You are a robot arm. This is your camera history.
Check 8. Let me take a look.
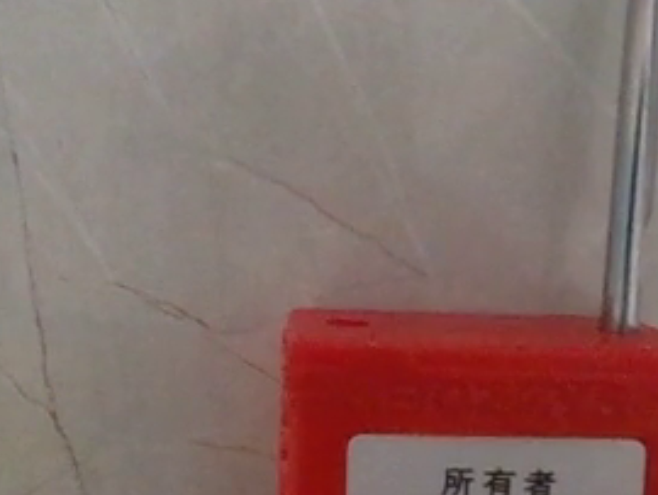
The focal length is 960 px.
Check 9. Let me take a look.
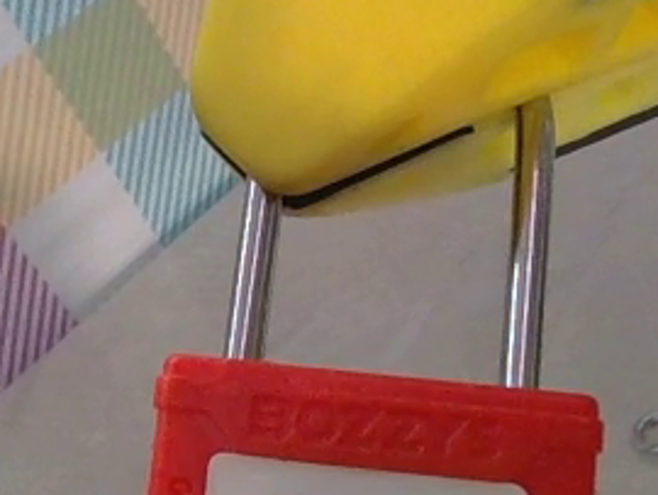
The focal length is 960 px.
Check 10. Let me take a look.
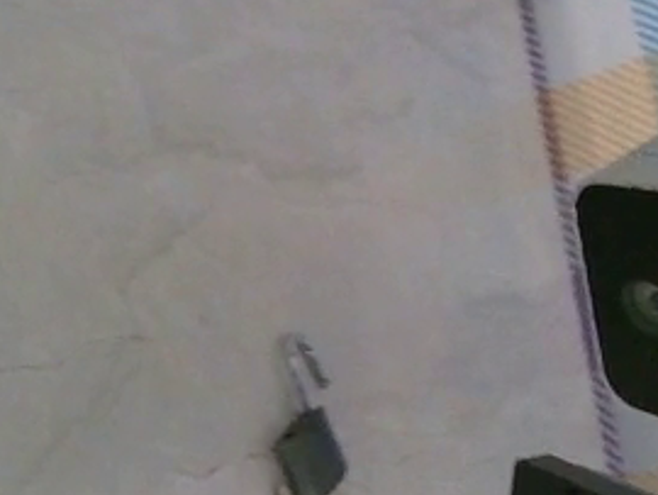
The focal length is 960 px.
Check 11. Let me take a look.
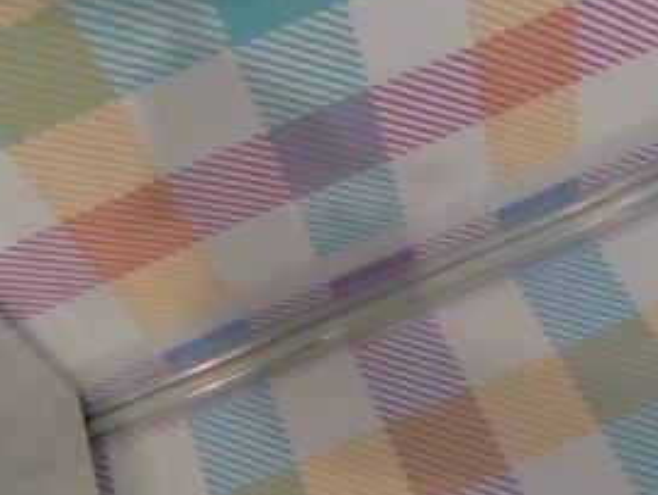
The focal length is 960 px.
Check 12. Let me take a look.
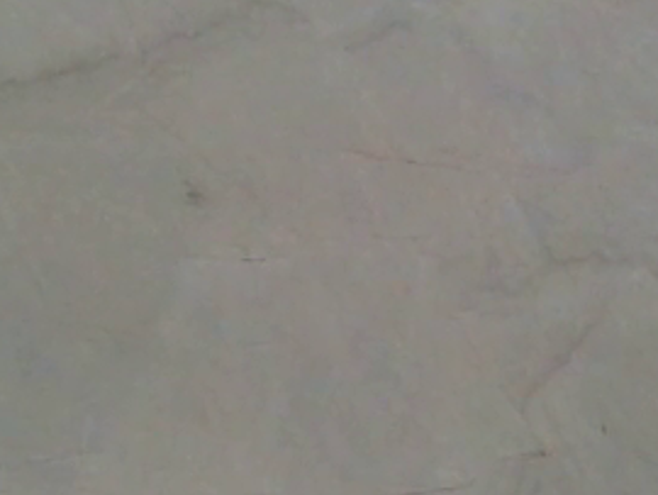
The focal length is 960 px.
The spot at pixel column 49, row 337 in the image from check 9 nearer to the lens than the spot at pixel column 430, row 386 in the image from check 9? No.
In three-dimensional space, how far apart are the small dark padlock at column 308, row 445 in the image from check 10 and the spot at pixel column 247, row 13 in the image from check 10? 199 millimetres.
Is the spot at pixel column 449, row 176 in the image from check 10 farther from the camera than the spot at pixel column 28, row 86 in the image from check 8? Yes.
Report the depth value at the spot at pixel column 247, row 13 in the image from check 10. 441 millimetres.
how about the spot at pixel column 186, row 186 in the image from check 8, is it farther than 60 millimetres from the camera Yes.
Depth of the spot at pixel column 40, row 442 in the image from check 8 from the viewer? 102 millimetres.
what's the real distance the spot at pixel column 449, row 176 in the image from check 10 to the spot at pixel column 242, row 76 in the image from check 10 208 millimetres.
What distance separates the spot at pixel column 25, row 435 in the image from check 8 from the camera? 102 millimetres.
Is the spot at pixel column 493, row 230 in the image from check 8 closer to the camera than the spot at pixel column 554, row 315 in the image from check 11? Yes.
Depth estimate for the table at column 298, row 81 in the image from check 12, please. 342 millimetres.
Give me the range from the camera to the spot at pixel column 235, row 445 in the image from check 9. 78 millimetres.
